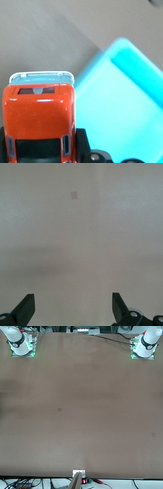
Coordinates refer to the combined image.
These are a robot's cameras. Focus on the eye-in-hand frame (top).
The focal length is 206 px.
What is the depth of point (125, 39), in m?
0.379
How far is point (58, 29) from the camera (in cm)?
36.6
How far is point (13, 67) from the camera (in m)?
0.359
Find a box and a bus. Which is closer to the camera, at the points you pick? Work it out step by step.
Box: pixel (142, 118), depth ≈ 38.3 cm
Bus: pixel (40, 114), depth ≈ 12.5 cm
Compare the depths: 12.5 < 38.3
Answer: bus
